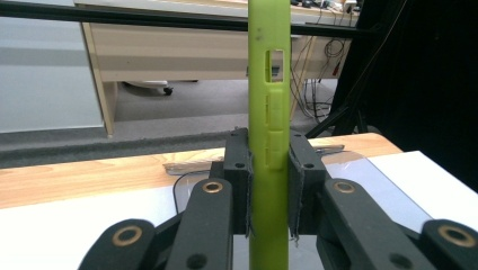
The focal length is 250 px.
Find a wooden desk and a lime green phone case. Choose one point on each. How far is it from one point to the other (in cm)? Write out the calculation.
Wooden desk: pixel (169, 51), depth: about 125.4 cm
Lime green phone case: pixel (270, 146), depth: about 9.0 cm
Difference across the image: about 56.8 cm
Depth difference = 125.4 - 9.0 = 116.4 cm
Straight-line distance = sqrt(difference across the image^2 + depth difference^2) = sqrt(56.8^2 + 116.4^2) = 129.5 cm
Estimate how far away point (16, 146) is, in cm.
123.2
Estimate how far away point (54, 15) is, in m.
0.757
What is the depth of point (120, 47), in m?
1.168
